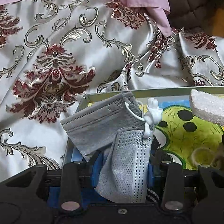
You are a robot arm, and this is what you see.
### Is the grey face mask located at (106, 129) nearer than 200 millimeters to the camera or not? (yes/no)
Yes.

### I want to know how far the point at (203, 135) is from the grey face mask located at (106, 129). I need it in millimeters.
Looks like 166 millimeters.

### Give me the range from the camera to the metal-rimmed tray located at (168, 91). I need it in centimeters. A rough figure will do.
27 centimeters, roughly.

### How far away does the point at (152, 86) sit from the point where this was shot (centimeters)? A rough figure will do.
32 centimeters.

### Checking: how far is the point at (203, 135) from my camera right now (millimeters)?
Estimated at 224 millimeters.

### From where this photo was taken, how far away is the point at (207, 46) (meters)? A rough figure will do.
About 0.37 meters from the camera.

